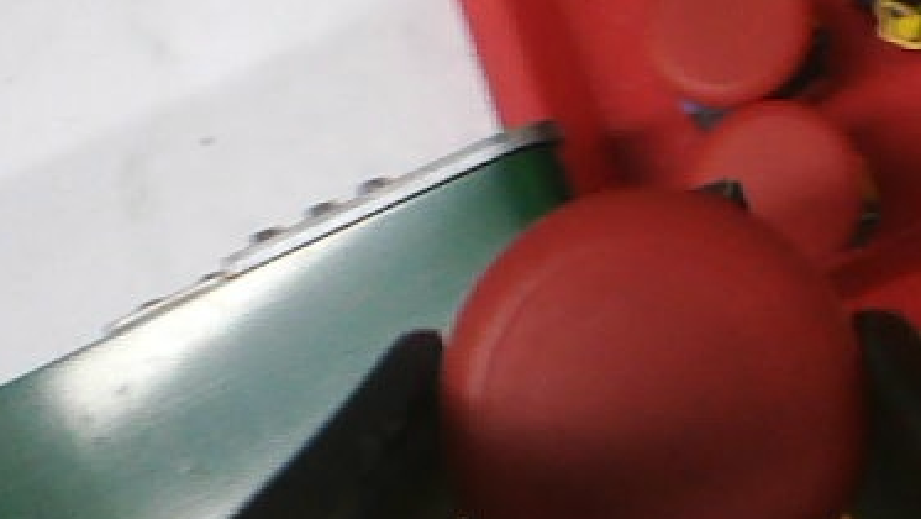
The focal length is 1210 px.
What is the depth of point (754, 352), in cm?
9.9
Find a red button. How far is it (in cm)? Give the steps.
Pixel: (653, 399)
Opposite edges: (445, 426), (860, 392)
Size in pixels = sqrt((860 - 445)**2 + (426 - 392)**2) = 416 px
True size ~ 3.4 cm
Depth = focal length * true size / size in pixels = 1210 * 3.4 / 416 = 9.9 cm
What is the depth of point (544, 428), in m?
0.098
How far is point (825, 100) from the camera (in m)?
0.334
